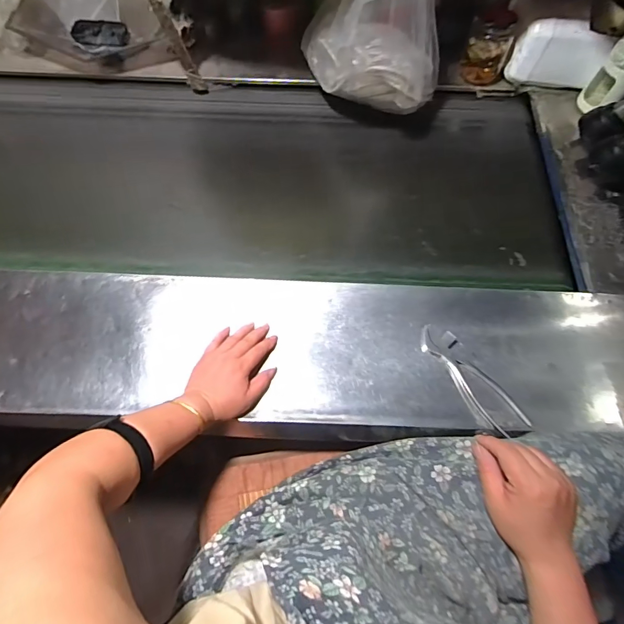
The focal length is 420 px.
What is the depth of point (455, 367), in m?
0.610
